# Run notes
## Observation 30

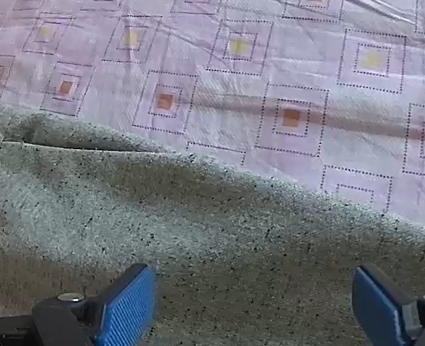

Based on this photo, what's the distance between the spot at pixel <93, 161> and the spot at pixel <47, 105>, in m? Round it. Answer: 0.08
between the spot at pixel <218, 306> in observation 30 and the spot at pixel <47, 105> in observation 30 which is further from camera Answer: spot at pixel <47, 105> in observation 30
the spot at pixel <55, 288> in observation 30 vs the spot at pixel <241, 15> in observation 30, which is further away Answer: spot at pixel <241, 15> in observation 30
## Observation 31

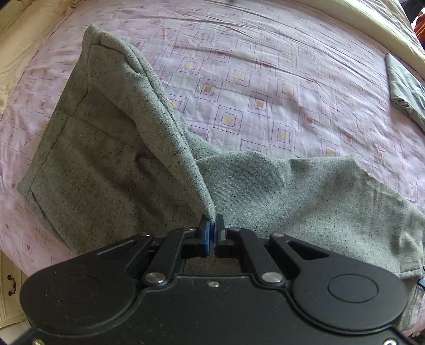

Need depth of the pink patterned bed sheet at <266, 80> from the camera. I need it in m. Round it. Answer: 0.29
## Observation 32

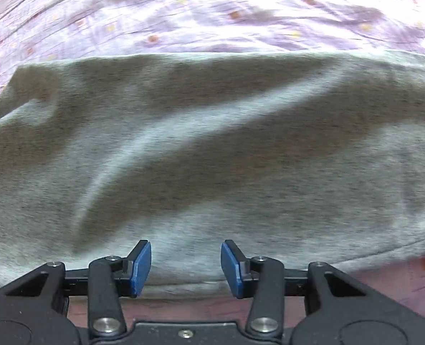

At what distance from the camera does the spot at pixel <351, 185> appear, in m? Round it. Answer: 0.17
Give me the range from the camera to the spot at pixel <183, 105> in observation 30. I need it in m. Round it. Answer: 0.29
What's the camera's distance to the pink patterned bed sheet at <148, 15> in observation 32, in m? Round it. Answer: 0.24
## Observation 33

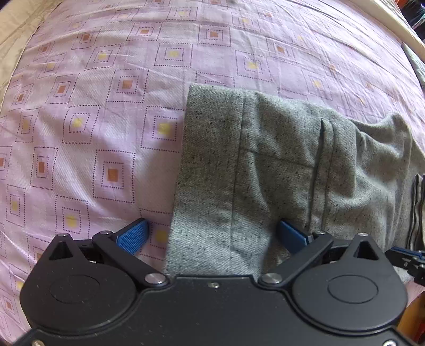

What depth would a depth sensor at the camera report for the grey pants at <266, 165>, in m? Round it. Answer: 0.13
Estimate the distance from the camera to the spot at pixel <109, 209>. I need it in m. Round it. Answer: 0.14
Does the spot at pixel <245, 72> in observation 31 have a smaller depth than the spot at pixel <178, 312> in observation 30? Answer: No
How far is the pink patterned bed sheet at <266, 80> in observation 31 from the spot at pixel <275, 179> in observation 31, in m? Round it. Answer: 0.18
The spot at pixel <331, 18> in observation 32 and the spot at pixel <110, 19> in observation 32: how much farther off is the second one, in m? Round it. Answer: 0.04
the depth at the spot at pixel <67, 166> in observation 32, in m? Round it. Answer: 0.20
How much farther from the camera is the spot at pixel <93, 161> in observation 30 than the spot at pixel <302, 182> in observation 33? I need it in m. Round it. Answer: 0.14
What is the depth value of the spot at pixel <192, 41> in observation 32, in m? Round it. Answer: 0.22
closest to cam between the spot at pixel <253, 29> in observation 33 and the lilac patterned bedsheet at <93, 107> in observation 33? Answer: lilac patterned bedsheet at <93, 107> in observation 33
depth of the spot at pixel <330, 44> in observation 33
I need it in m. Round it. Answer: 0.23
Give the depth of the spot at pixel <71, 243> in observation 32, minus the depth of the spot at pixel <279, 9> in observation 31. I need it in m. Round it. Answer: -0.18
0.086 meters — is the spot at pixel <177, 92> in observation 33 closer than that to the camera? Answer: No
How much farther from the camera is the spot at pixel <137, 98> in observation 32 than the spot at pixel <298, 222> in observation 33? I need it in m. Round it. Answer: 0.07
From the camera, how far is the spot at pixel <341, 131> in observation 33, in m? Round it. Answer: 0.14
